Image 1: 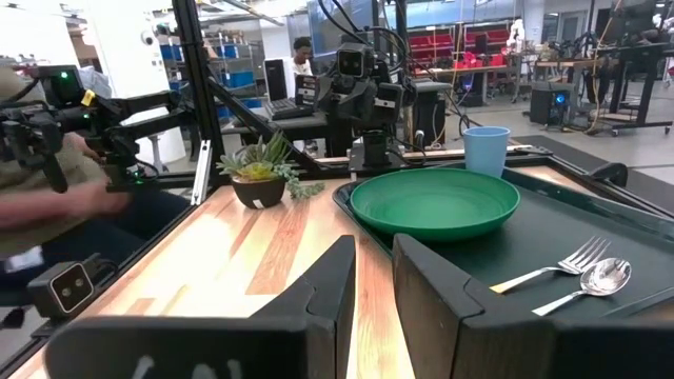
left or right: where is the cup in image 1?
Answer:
right
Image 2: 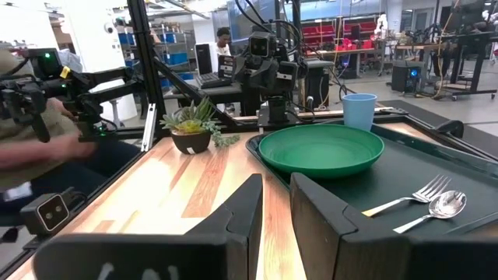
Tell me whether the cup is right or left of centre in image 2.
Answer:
right
